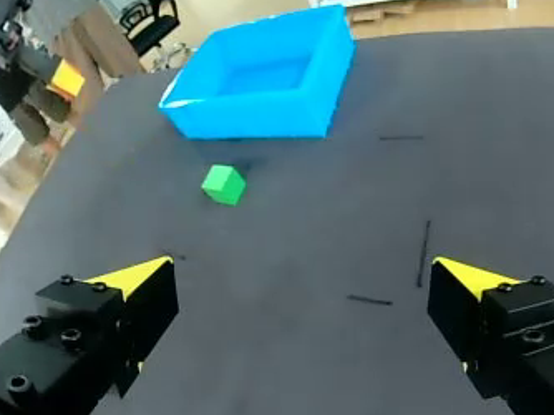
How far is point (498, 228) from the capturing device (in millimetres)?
238

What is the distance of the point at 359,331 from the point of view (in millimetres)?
255

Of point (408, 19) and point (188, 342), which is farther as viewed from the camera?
point (408, 19)

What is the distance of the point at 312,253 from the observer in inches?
12.26

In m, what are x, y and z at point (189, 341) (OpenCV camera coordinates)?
(-0.086, 0.132, 0.319)

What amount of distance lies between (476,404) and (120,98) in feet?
2.656

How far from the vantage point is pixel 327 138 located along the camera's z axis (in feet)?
1.222

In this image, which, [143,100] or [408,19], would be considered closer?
[143,100]

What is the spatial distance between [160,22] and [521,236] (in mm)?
2383

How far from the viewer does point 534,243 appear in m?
0.216

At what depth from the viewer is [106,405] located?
1.039 feet

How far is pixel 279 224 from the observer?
0.344 m

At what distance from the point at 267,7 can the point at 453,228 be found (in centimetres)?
249.7

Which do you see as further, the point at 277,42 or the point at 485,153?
the point at 277,42

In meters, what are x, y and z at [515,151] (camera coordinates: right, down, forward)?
(0.211, -0.042, 0.258)

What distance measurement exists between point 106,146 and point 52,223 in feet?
0.605

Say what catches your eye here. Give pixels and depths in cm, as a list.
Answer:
- green cube (223, 185): 36.8 cm
- blue box (259, 97): 34.8 cm

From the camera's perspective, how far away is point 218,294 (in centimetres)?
33.3
